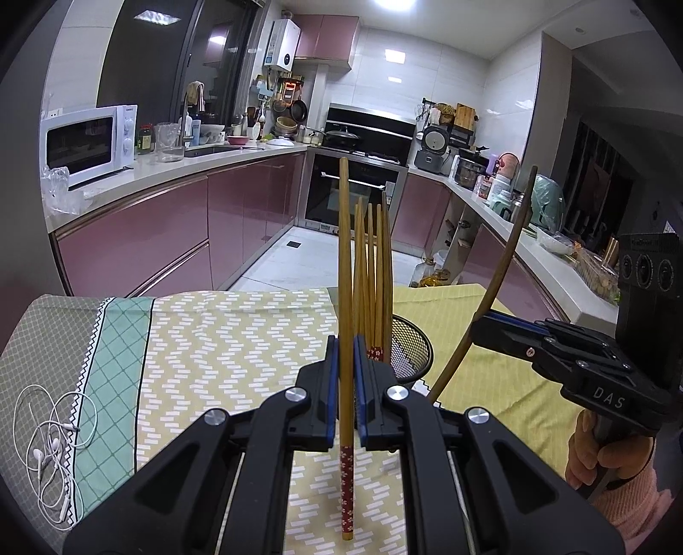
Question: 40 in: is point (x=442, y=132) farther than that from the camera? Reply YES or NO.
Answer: YES

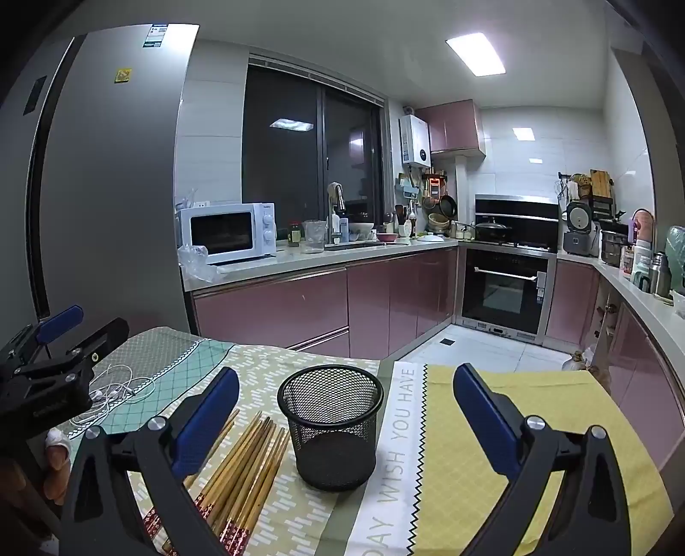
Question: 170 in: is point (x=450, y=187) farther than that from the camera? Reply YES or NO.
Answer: NO

